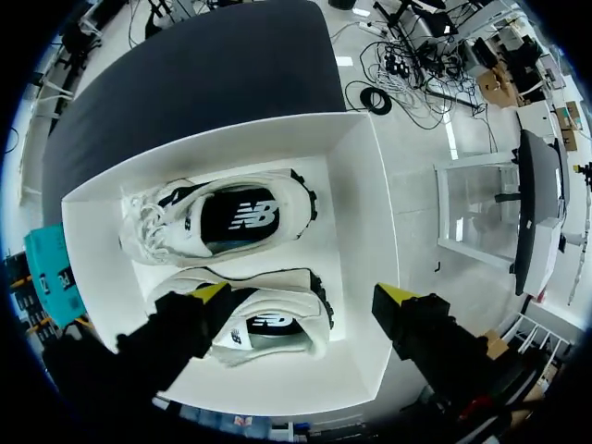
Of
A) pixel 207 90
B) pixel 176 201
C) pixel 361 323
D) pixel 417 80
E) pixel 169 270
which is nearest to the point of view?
pixel 176 201

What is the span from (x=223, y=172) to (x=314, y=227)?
0.470 feet

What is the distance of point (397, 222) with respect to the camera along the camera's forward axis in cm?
107.0

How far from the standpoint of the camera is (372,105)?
980 millimetres

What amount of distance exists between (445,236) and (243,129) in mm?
1359

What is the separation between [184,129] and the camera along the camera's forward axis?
0.235 metres

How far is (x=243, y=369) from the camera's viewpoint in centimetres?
22.7

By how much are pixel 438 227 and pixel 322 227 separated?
1.231 meters

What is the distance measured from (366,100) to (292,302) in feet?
3.841

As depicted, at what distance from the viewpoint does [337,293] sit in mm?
270

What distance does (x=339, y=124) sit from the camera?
0.433 ft

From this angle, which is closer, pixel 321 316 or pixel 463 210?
pixel 321 316

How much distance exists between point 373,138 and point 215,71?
0.286 metres

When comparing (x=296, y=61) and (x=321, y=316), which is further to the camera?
(x=296, y=61)

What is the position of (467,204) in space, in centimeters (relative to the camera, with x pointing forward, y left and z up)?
(100.3, -115.4, 7.5)

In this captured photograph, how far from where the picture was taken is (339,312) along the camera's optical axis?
274mm

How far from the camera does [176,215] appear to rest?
156 millimetres

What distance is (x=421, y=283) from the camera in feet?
3.707

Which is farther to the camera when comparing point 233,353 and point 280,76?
point 280,76

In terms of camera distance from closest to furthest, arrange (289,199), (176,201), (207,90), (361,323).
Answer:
(289,199), (176,201), (361,323), (207,90)

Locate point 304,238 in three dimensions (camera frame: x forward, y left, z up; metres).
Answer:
(0.259, -0.003, -0.030)

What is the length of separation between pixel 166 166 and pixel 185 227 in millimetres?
67

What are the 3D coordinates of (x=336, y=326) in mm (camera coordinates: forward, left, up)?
(276, -54, -179)
